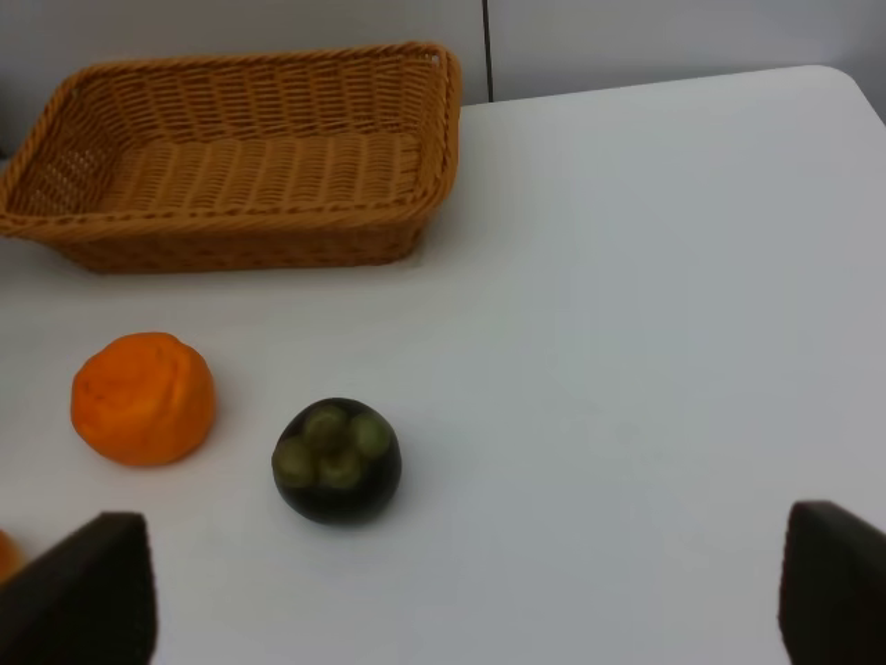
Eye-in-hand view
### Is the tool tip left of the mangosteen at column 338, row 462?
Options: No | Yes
No

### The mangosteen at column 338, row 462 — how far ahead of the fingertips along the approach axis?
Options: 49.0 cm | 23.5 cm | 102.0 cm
23.5 cm

